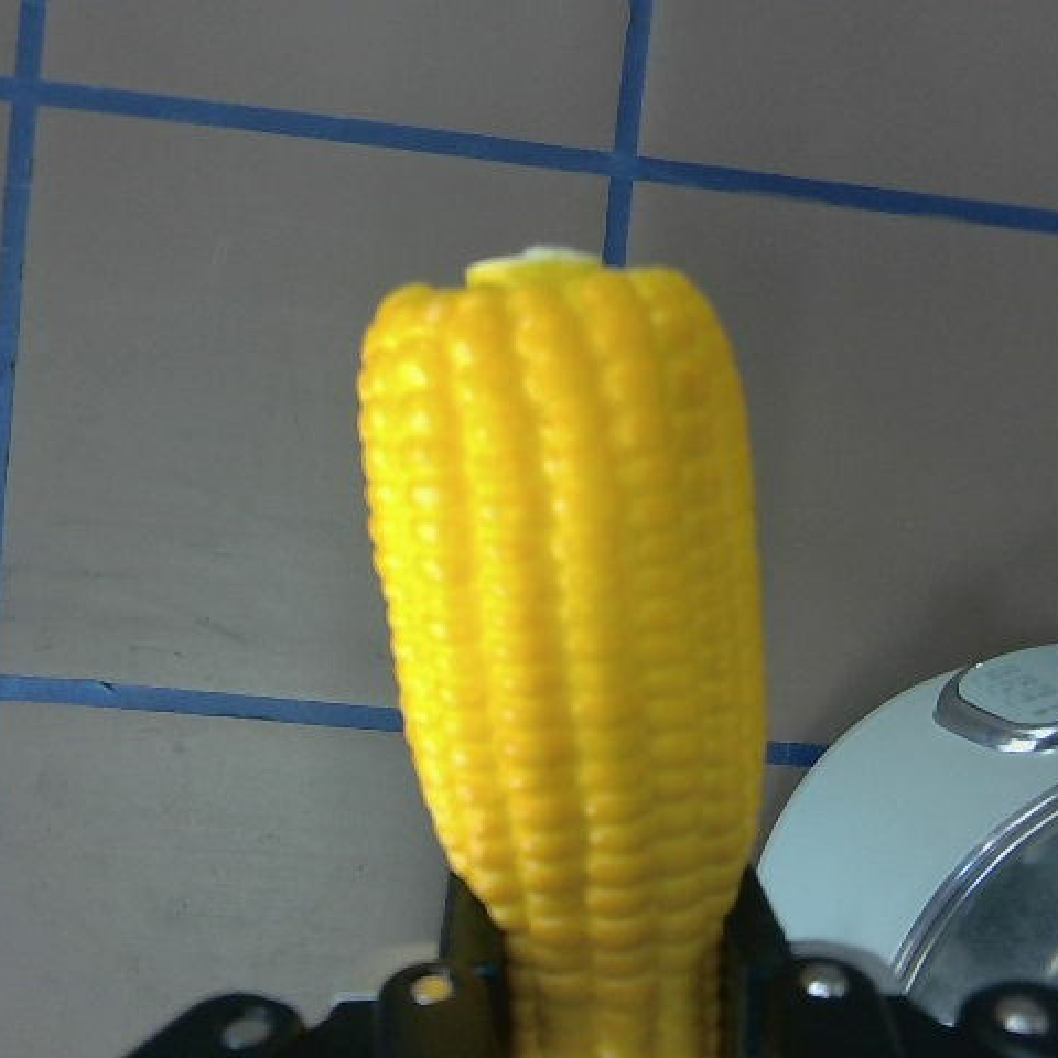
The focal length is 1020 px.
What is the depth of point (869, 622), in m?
0.439
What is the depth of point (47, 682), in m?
0.418
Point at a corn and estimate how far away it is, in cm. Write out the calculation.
Pixel: (565, 640)
Edges: (398, 677), (762, 642)
Apparent span = sqrt((762 - 398)^2 + (677 - 642)^2) = 366 px
Physical span ≈ 4.6 cm
Distance from the camera = focal length * physical span / apparent span = 1020 * 4.6 / 366 = 12.8 cm
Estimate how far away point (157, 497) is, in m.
0.415
